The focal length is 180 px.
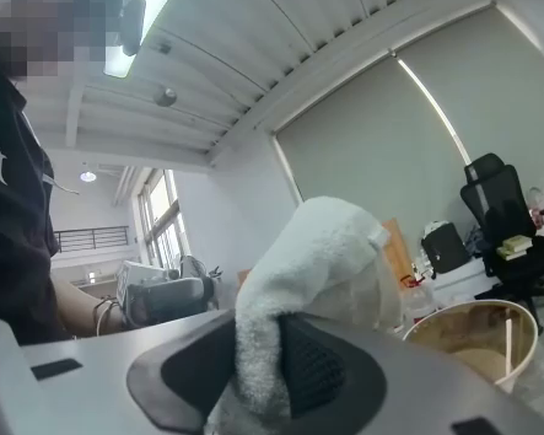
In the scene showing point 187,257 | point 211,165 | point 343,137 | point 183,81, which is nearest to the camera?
point 183,81

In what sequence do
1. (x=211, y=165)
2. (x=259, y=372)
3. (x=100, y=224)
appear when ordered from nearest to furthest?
(x=259, y=372), (x=211, y=165), (x=100, y=224)

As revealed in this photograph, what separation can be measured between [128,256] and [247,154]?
6107 millimetres

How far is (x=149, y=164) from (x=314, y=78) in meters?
2.251

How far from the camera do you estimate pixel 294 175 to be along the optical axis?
7.523 ft

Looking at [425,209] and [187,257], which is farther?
[187,257]

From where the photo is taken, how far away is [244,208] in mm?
2489

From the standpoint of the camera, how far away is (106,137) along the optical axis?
158.8 cm

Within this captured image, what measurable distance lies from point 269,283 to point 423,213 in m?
2.063

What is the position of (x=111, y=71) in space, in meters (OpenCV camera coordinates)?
(-1.324, -1.239, 0.998)

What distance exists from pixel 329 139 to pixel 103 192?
7565 millimetres

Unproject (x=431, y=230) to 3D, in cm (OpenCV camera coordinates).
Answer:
(149.2, 11.5, 145.5)

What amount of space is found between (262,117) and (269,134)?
26.2cm

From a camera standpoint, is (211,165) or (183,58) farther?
(211,165)

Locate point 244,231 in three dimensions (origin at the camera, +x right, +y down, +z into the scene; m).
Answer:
(-0.365, 0.192, 2.493)

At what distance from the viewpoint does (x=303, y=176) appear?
2.222m

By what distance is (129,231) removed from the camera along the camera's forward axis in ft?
18.617

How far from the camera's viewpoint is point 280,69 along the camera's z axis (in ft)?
6.052

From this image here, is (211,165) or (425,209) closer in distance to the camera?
(425,209)

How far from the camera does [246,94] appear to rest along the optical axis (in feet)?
6.678

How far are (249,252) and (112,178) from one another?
6.752 metres

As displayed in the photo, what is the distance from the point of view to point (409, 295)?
3.979 feet

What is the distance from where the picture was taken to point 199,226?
120.35 inches
